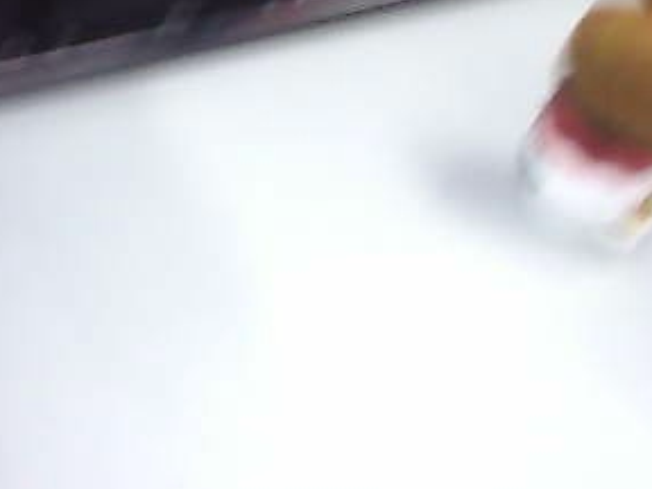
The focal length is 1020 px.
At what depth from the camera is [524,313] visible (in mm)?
383

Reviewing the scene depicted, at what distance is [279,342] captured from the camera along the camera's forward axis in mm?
357

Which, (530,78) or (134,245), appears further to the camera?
(530,78)

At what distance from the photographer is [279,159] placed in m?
0.423

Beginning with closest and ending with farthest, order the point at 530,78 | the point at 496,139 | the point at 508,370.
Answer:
the point at 508,370, the point at 496,139, the point at 530,78

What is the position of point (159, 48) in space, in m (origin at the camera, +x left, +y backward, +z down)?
(0.071, -0.438, -0.084)

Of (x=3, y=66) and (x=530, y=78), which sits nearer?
(x=3, y=66)

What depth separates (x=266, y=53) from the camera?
0.476 metres

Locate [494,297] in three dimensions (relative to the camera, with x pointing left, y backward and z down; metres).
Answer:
(-0.063, -0.387, 0.020)

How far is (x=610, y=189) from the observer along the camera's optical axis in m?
0.382

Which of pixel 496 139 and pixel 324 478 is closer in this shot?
pixel 324 478

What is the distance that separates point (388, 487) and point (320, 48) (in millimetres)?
233

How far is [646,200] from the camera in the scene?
0.393 metres

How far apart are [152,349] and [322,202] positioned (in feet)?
0.319

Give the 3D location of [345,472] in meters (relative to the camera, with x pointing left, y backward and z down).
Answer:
(-0.006, -0.325, 0.069)

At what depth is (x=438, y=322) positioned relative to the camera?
373mm

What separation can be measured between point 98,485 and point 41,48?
0.182 metres

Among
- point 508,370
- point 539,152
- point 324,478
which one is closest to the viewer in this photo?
point 324,478

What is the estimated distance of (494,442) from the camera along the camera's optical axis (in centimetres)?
34.0

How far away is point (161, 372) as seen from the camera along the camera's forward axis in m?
0.342

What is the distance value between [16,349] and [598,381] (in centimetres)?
19.6

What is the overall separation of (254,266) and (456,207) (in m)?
0.091

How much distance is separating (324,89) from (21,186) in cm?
14.2
